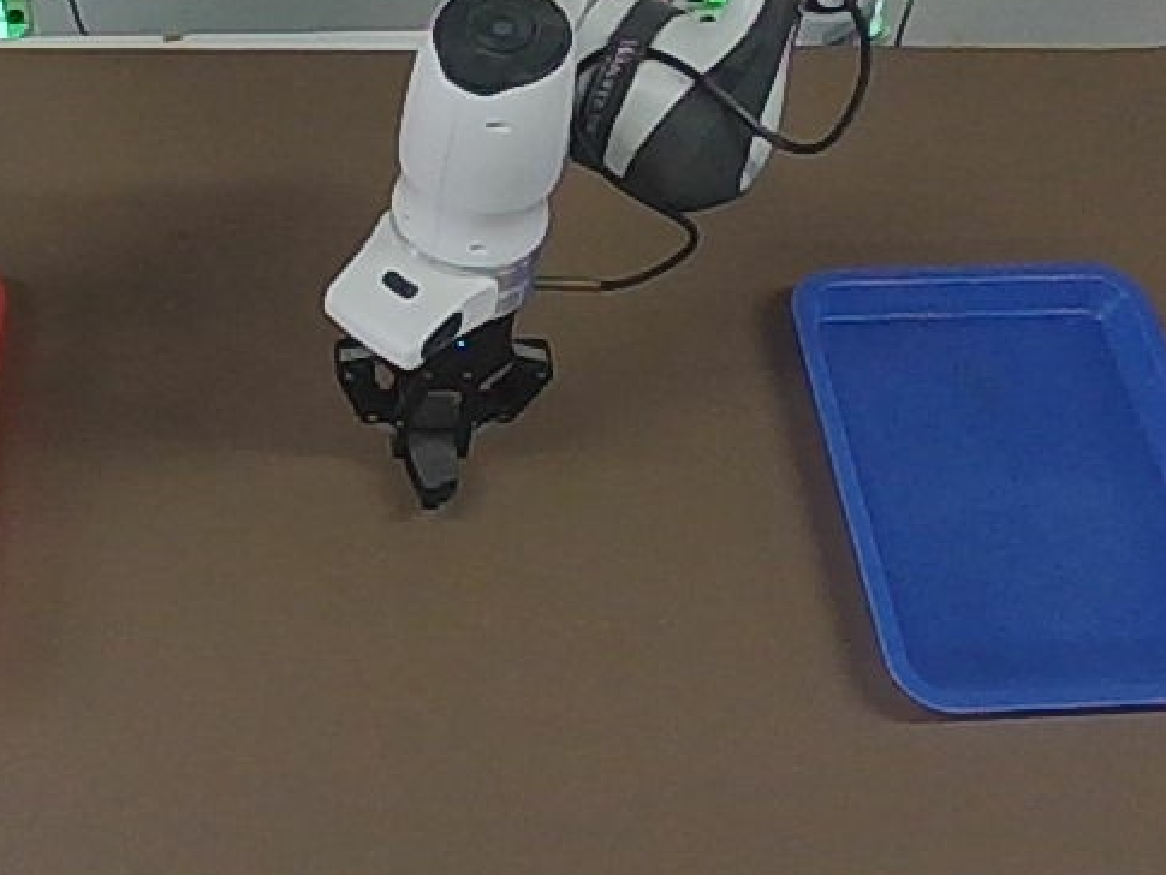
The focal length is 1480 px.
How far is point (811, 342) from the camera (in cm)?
105.9
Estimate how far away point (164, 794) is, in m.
0.877
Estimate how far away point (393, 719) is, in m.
0.906
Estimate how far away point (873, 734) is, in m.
0.907
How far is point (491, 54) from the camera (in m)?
0.717
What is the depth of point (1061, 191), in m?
1.165
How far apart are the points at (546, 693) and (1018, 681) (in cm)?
29.0
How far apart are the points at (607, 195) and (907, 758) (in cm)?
46.8
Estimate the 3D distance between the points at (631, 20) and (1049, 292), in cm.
48.7
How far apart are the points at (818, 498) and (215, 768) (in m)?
0.437
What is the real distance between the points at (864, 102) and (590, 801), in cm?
64.5
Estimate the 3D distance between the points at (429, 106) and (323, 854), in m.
0.438
